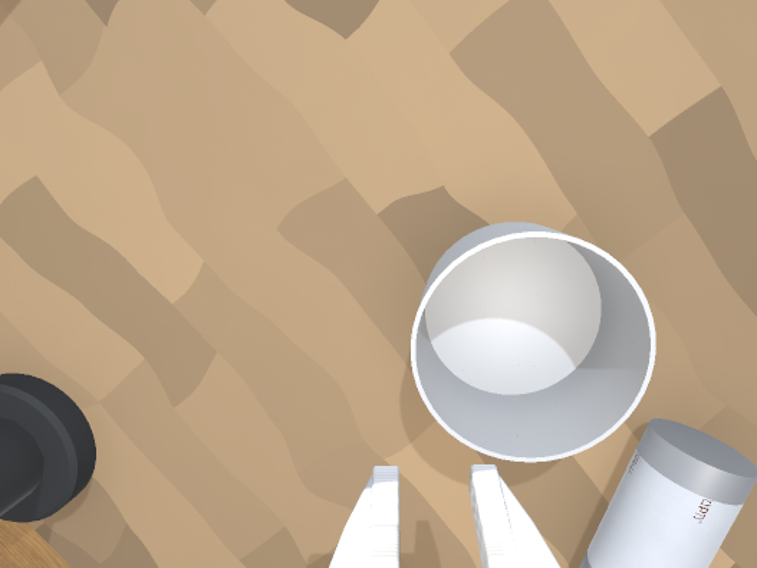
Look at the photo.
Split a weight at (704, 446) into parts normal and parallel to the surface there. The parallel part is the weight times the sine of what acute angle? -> 90°.
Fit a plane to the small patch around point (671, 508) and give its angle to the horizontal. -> 31°.
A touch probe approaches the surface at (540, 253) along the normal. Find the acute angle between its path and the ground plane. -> 90°.
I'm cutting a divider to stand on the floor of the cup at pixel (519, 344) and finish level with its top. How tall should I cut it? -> 2.7 inches.
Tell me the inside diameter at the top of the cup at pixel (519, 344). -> 3.6 inches.
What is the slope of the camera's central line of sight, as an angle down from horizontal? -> 77°.
